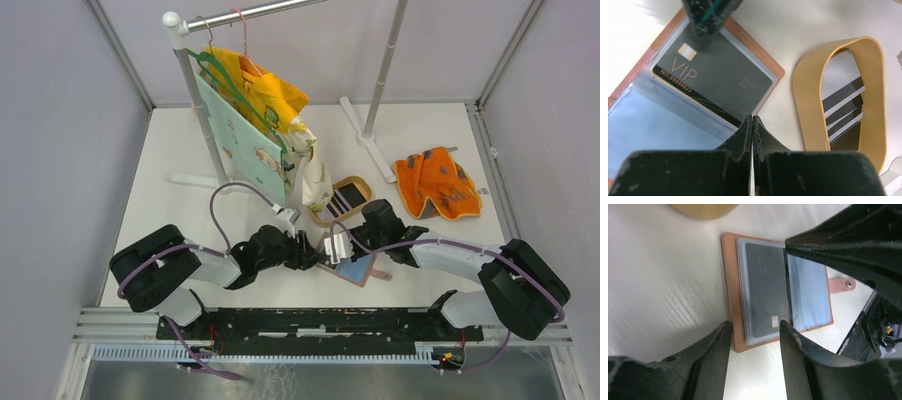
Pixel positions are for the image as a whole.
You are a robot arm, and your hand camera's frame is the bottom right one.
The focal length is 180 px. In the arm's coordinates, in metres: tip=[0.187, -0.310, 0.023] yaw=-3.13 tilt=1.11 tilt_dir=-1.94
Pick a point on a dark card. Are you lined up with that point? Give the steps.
Dark card: pixel (763, 293)
Spot straight below the gripper: (748, 324)
Offset right in the image ≈ 0.015 m
Offset up in the image ≈ 0.029 m
Image right, in the arm's axes = (cos(yaw), sin(yaw)) = (cos(-3.13), sin(-3.13)) = (-1.000, -0.012)
Image up, in the arm's axes = (-sin(yaw), cos(yaw)) = (0.012, -1.000)
Move = offset right × image right + offset up × image up = 0.015 × (-1.000, -0.012) + 0.029 × (0.012, -1.000) = (-0.015, -0.029) m
Target = tip + move = (0.187, -0.310) + (-0.015, -0.029) = (0.172, -0.339) m
Distance to move = √((-0.015)² + (-0.029)²) = 0.033 m
Lined up (within 0.02 m)? 0.033 ≥ 0.02, so no
